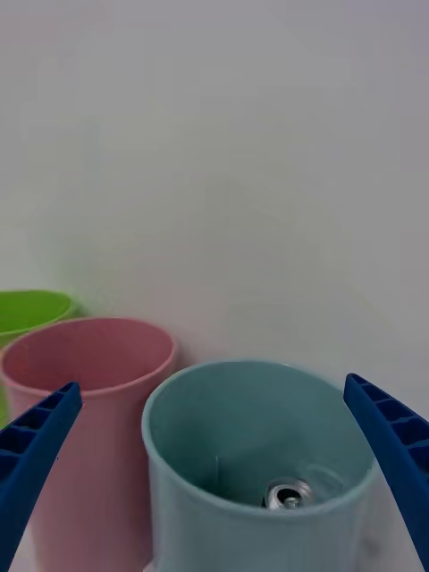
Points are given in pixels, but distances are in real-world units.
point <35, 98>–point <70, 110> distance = 71 mm
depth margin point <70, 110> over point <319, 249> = 119 mm
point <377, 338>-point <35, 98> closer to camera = point <377, 338>
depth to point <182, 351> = 419 mm
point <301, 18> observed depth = 270 mm
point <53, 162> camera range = 463 mm
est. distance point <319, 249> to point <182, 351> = 203 mm
